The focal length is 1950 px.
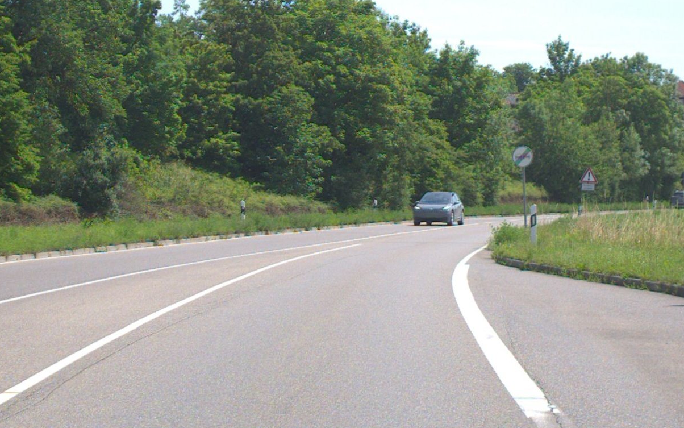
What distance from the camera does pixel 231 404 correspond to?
45.7ft

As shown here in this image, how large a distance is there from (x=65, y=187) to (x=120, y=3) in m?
6.84

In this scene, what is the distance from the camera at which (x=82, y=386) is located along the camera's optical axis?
15214mm

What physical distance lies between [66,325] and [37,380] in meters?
5.94

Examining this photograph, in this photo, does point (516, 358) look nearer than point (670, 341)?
Yes

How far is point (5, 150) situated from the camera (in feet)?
206

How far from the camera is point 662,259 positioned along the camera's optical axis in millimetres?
33488

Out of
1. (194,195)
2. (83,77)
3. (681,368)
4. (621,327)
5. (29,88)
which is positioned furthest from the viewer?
(194,195)

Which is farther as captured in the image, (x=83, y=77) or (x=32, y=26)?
(x=83, y=77)

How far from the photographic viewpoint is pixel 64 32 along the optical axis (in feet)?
215

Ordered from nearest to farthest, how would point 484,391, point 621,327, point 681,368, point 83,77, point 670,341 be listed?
point 484,391
point 681,368
point 670,341
point 621,327
point 83,77

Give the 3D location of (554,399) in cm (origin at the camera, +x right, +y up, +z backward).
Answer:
(157, -136, -1443)

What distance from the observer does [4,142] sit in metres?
61.0

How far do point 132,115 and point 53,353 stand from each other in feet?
181

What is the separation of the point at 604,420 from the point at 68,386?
175 inches

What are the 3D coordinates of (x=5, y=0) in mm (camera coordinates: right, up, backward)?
(-10754, 6787, -62100)

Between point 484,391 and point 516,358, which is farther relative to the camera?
point 516,358

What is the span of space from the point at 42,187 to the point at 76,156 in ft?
13.8

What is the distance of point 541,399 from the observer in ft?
47.3

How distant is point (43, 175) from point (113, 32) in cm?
748

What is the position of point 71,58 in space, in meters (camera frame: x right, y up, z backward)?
(-9.64, 5.48, -69.10)

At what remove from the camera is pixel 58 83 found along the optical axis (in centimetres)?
6807

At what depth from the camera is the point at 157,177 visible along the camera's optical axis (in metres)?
74.4
